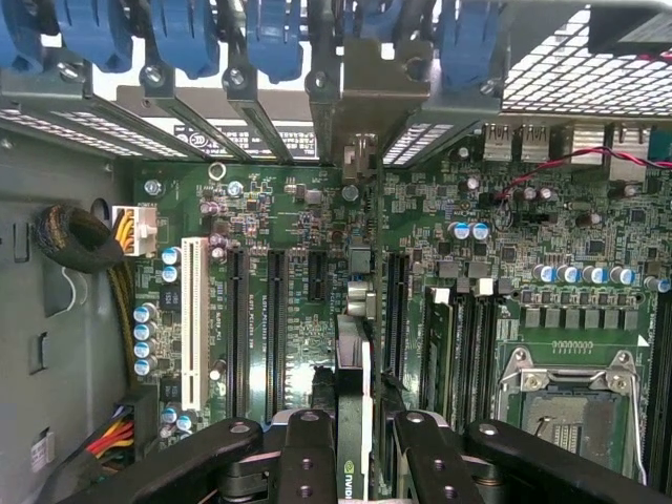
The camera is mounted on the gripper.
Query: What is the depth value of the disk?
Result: Not in the image
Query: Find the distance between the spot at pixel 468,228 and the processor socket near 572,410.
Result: About 11.3 centimeters
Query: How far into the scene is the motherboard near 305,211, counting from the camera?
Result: About 21.1 centimeters
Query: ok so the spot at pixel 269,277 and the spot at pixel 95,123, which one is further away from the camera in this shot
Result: The spot at pixel 269,277
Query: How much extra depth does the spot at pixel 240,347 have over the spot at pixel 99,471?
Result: About 4.2 centimeters
